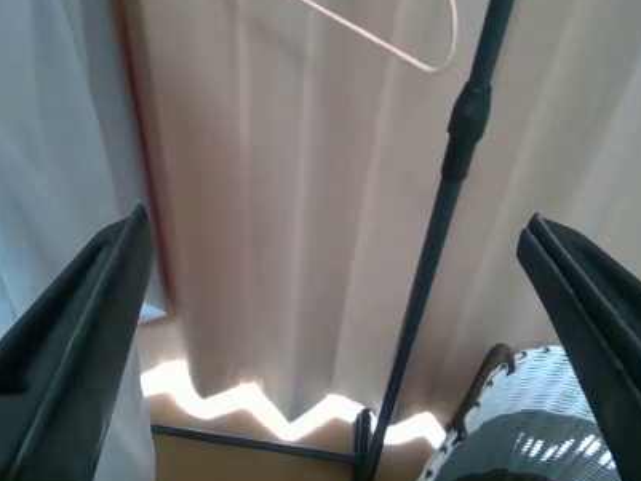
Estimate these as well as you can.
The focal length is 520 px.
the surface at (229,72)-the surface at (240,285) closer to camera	surface at (229,72)
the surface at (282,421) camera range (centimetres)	107.3
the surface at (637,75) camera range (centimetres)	67.3
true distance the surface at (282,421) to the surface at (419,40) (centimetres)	77.9
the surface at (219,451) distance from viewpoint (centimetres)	100.7
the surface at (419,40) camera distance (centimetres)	65.5
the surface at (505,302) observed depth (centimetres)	89.9
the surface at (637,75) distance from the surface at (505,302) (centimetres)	39.7
